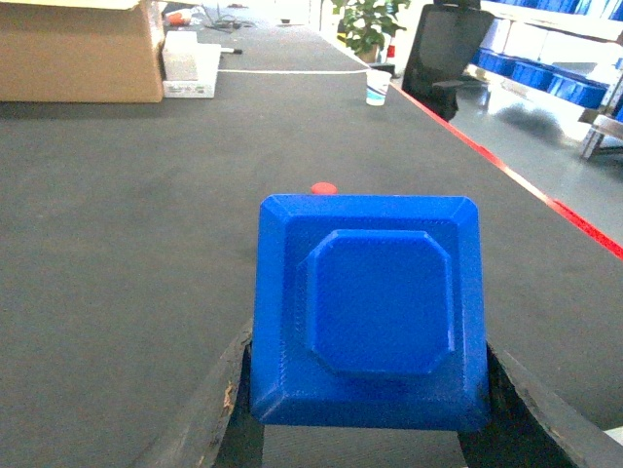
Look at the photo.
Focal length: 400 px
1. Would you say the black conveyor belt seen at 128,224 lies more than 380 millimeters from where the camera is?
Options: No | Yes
Yes
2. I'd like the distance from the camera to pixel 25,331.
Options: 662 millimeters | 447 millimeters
447 millimeters
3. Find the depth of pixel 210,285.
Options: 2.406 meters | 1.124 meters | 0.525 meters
0.525 meters
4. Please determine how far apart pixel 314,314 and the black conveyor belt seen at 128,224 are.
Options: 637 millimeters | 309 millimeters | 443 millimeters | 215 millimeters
637 millimeters
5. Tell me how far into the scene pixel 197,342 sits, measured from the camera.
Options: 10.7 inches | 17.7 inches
17.7 inches
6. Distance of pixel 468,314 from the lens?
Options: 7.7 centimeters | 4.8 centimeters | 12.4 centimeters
7.7 centimeters
